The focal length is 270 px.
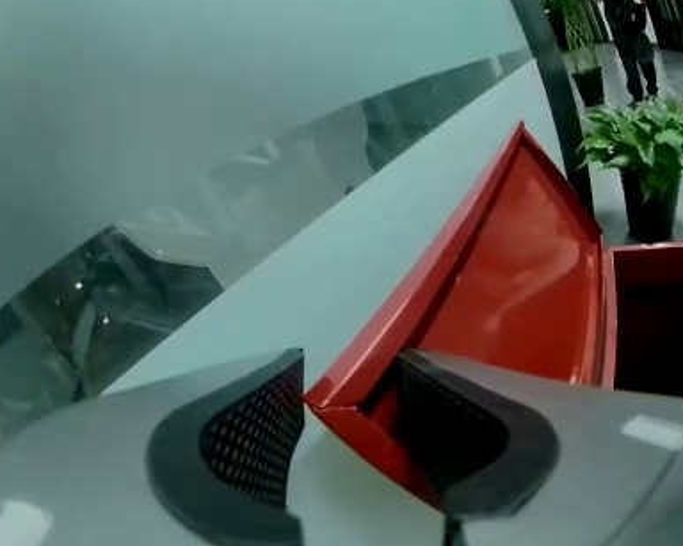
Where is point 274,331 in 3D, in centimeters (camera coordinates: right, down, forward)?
(-2.6, 2.4, 10.7)

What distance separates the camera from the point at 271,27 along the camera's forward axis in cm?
9.4

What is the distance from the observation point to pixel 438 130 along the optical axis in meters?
0.189

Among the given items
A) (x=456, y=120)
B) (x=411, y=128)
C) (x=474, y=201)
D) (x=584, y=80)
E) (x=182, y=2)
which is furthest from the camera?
(x=584, y=80)

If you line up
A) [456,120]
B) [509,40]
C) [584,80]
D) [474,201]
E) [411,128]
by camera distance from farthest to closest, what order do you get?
[584,80], [509,40], [456,120], [411,128], [474,201]

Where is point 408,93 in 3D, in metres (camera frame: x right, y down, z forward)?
(0.050, -0.132, 0.166)

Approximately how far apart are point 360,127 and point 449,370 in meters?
0.134

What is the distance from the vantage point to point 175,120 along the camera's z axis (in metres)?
0.082

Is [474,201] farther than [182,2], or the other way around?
[474,201]

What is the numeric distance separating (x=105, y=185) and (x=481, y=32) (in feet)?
1.677

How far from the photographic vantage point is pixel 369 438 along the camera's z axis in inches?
3.45

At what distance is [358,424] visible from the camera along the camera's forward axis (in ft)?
0.294

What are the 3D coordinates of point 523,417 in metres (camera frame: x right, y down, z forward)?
(0.038, 0.033, 0.049)

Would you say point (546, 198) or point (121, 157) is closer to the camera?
point (121, 157)

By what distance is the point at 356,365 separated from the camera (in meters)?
0.099

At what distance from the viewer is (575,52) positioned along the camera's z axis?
1.729m

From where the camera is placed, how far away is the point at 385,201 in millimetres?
147

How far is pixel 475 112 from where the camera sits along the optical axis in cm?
23.7

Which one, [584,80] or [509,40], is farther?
[584,80]

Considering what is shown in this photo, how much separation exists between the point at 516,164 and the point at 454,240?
0.128 m

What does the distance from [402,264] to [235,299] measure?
9.1cm

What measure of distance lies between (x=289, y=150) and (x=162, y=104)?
0.193 ft

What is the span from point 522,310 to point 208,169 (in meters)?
0.182
